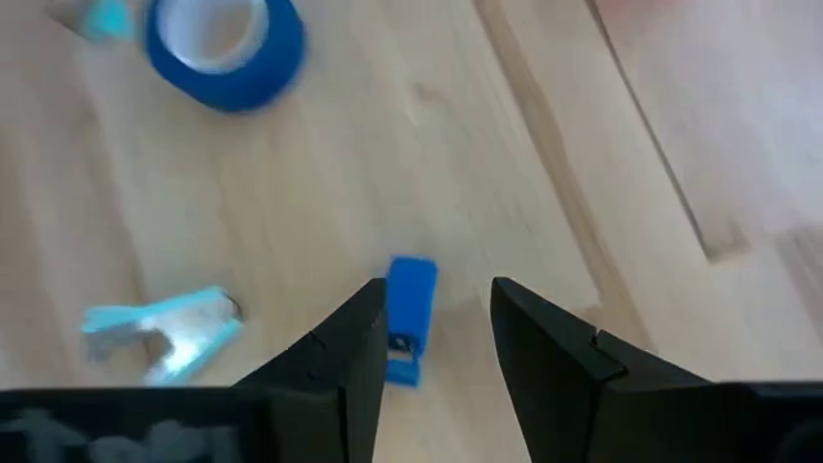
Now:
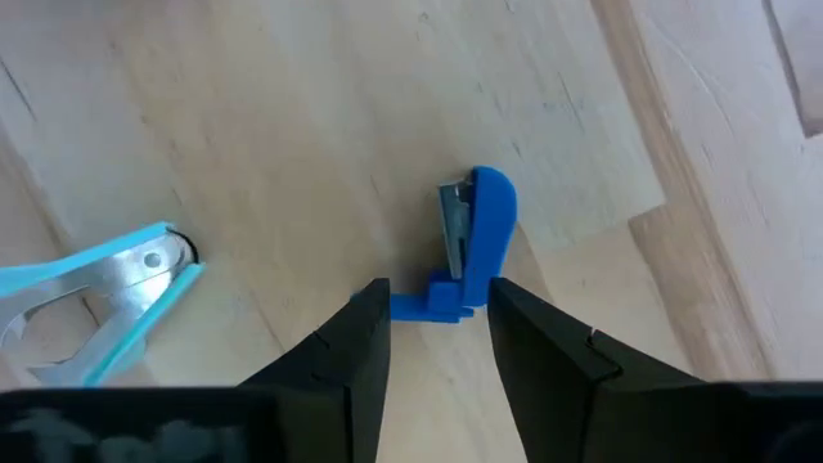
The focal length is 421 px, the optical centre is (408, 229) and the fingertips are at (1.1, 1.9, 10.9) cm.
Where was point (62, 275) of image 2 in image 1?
[142, 318]
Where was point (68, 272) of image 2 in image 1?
[147, 316]
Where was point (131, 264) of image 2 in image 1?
[191, 315]
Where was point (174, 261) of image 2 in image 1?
[222, 316]
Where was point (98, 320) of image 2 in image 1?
[152, 359]
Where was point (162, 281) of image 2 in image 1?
[211, 330]
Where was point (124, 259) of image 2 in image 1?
[186, 310]
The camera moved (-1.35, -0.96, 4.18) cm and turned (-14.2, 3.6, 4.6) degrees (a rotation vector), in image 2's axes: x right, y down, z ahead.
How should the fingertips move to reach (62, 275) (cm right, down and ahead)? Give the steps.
In image 1: (142, 318)
Lens distortion: small
With the camera's turn undone = (142, 318) rotated by (14.2, -3.6, -4.6) degrees = (116, 236)
Parallax in x = 116 - 62 = 54 px
Pixels from centre = 116 - 408 = -292 px
Depth = (focal length · move right - pixels from centre · move ahead) / parallax = (421 · (-1.35) - (-292) · 4.18) / 54 = (-568.35 - (-1220.56)) / 54 = 652.21 / 54 = 12.1 cm
Right of the camera ≈ -10.1 cm
Down from the camera ≈ 1.3 cm
Offset = (right, down, depth) - fingertips = (-10.1, 1.3, 12.1) - (1.1, 1.9, 10.9) = (-11.2, -0.6, 1.2) cm
Between the fingers? no
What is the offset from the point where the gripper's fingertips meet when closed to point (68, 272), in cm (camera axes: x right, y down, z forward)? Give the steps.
In image 1: (147, 316)
Lens distortion: small
With the camera's turn undone = (147, 316) rotated by (14.2, -3.6, -4.6) degrees = (120, 234)
Parallax in x = 120 - 68 = 52 px
Pixels from centre = 120 - 408 = -288 px
Depth = (focal length · move right - pixels from centre · move ahead) / parallax = (421 · (-1.35) - (-288) · 4.18) / 52 = (-568.35 - (-1203.84)) / 52 = 635.49 / 52 = 12.2 cm
Right of the camera ≈ -10.0 cm
Down from the camera ≈ 1.2 cm
Offset = (right, down, depth) - fingertips = (-10.0, 1.2, 12.2) - (1.1, 1.9, 10.9) = (-11.1, -0.7, 1.3) cm
Between the fingers? no
